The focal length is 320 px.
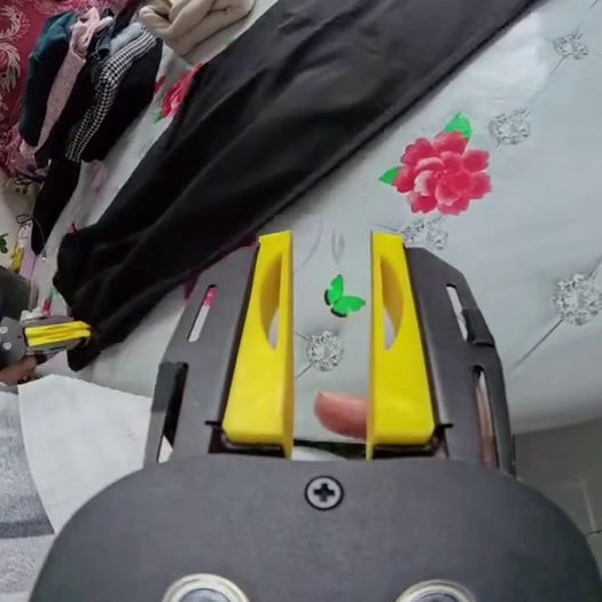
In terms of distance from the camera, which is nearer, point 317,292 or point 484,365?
point 484,365

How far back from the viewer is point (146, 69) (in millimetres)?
565

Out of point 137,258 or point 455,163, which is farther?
point 137,258

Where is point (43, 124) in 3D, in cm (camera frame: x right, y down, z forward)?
(-56.0, -34.2, 48.4)

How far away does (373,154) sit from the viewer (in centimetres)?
24.4

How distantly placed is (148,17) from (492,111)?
2.110 feet

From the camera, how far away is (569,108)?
0.154 m

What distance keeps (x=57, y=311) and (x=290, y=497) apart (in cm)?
86.1

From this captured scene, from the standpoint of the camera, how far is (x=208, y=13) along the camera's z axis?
1.402ft

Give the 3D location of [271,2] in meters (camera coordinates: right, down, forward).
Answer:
(-0.059, -0.511, 0.400)

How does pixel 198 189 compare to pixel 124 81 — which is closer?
pixel 198 189

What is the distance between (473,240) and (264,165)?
193 mm

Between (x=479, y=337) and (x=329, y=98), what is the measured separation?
26.3 cm

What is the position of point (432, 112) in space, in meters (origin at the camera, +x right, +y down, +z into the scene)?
(0.109, -0.150, 0.217)

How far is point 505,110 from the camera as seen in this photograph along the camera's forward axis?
7.25 inches

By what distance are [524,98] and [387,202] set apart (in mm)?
141

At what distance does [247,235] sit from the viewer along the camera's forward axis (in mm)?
305

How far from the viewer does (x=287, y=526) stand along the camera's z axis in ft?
0.151

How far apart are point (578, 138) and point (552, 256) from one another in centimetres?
9.1

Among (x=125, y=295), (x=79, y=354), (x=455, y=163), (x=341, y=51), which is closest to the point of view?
(x=455, y=163)

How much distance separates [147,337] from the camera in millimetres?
391

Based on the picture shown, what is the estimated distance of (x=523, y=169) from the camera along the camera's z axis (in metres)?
0.175

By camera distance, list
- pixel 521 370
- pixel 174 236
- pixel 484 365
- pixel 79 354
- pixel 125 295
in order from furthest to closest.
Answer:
pixel 79 354 > pixel 125 295 > pixel 174 236 > pixel 521 370 > pixel 484 365
